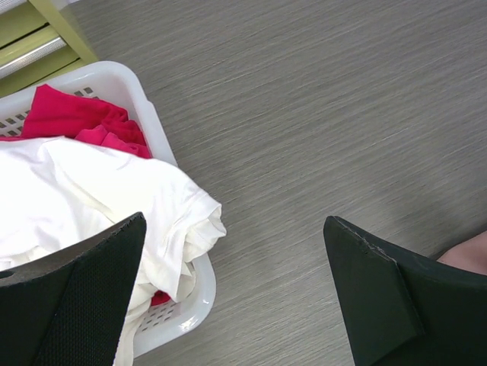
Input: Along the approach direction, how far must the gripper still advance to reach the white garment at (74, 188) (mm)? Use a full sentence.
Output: For the fingertips to be even with the white garment at (74, 188), the arm must advance 72mm.
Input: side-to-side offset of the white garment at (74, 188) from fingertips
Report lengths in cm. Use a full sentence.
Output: The lateral shift required before the jaws line up with the white garment at (74, 188) is 13.4cm left.
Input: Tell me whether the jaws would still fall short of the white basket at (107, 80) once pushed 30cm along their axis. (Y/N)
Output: N.
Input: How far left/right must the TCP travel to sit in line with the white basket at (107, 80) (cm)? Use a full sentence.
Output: The horizontal offset in the image from the tool tip to the white basket at (107, 80) is 13.1cm left.
